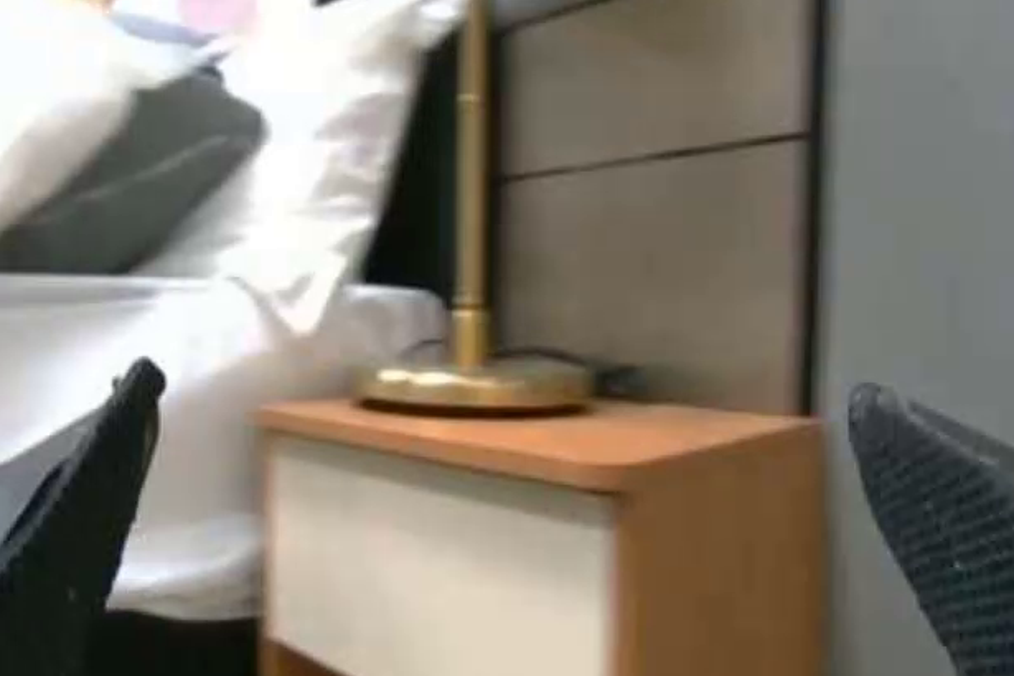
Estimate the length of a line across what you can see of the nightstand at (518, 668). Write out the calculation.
Actual span ≈ 48.3 cm
Edge pixels: (262, 668), (820, 668)
Span in the image = 820 - 262 = 558 px
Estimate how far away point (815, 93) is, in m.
0.652
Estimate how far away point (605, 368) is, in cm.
81.5
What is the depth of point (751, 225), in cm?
69.7
